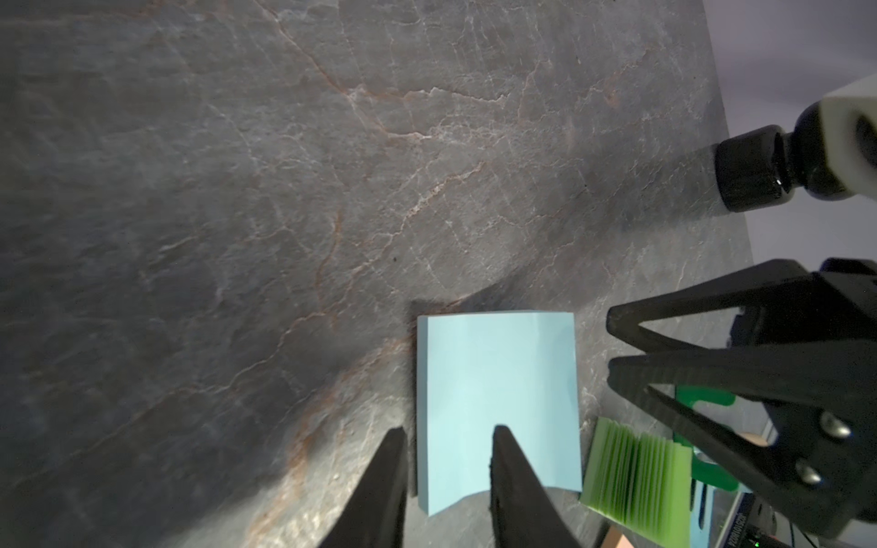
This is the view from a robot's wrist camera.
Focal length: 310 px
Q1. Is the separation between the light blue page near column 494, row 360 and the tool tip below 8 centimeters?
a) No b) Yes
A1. b

